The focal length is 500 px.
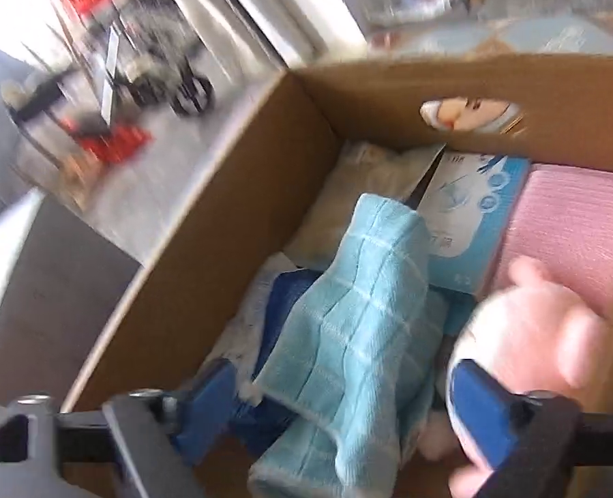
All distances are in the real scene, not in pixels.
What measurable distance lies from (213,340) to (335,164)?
0.594 ft

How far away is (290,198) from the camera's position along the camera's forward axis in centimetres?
41.7

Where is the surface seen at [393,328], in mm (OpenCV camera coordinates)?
(49, 44, 281)

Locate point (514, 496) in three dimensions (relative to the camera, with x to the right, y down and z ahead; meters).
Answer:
(0.028, 0.034, 0.059)

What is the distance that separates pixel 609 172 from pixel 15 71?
2.356 m

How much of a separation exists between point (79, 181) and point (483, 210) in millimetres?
2054

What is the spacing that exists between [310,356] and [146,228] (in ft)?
4.594

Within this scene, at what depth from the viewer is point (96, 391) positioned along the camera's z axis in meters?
0.325

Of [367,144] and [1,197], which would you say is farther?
[1,197]

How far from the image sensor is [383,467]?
26.3 centimetres

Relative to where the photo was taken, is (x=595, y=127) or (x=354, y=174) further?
(x=354, y=174)

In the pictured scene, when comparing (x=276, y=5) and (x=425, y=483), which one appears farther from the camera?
(x=276, y=5)

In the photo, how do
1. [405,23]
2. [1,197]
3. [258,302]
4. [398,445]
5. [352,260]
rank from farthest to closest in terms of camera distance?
[1,197] → [405,23] → [258,302] → [352,260] → [398,445]

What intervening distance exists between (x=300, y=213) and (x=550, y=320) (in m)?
0.246

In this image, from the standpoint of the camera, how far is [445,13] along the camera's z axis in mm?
1409

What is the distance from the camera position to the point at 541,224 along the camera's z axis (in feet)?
1.007

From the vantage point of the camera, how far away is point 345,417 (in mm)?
295

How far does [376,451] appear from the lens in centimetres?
26.3

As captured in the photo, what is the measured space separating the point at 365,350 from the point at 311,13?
1477 millimetres

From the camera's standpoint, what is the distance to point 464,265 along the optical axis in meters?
0.326

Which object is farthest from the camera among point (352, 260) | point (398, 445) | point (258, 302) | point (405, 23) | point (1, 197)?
point (1, 197)

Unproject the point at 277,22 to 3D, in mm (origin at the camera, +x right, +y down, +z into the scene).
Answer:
(-99, -724, 1526)

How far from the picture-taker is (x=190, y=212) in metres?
0.362
